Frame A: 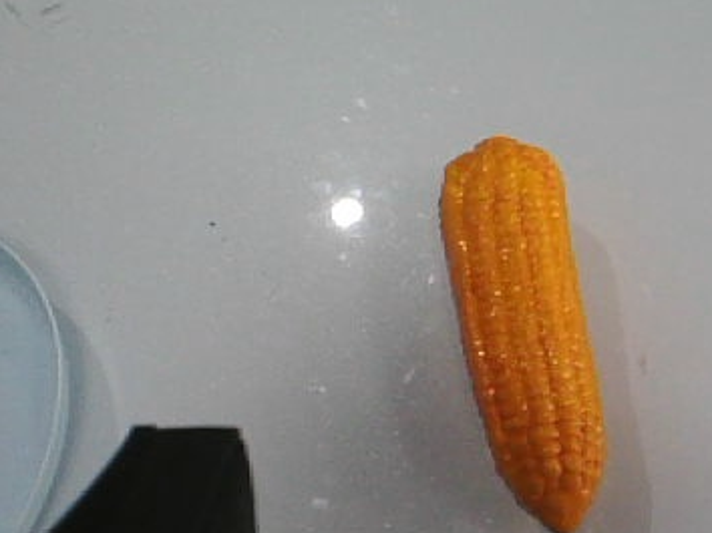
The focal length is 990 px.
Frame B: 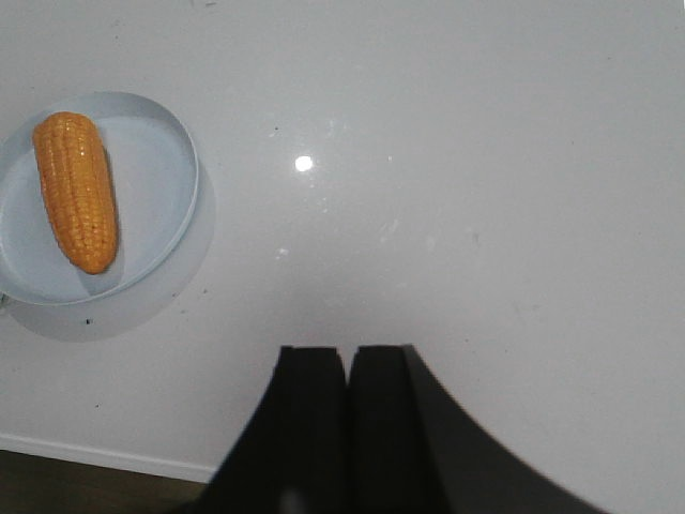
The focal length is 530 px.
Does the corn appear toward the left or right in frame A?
right
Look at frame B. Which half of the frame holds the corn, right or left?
left
